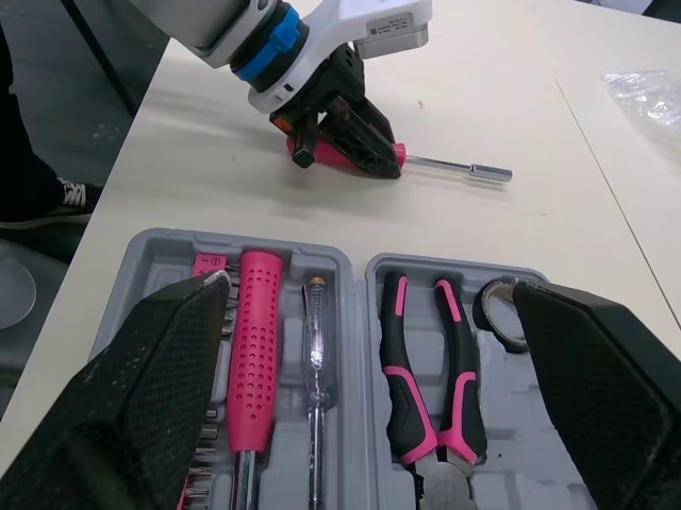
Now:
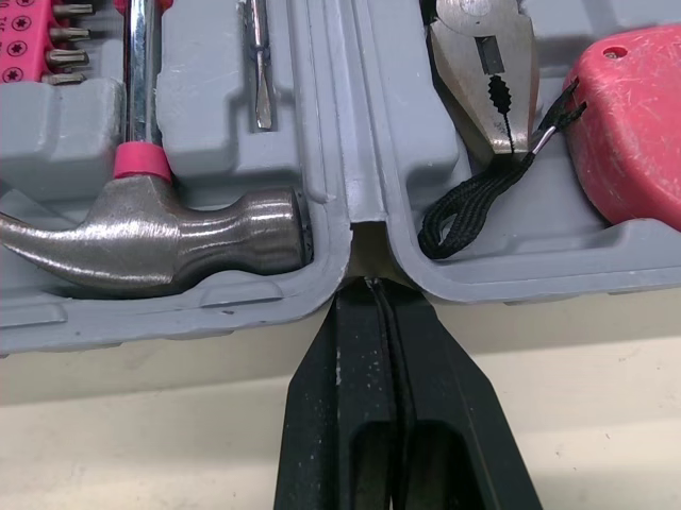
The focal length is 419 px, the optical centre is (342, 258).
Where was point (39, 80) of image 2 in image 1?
out of view
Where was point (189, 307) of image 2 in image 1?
out of view
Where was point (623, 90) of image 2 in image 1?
out of view
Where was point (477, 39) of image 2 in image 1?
out of view
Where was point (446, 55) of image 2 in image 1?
out of view
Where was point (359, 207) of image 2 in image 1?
out of view
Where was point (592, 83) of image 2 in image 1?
out of view
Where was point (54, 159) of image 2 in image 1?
out of view
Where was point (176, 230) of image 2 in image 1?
out of view
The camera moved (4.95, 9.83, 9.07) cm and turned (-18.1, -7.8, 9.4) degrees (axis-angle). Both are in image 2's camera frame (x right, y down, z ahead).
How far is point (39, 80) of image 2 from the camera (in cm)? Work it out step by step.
Same point in image 1: out of view, so can't triangulate
Depth by eye ~ 10.4 cm
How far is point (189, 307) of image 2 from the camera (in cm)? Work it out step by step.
Same point in image 1: out of view, so can't triangulate
Depth by eye ~ 8.4 cm
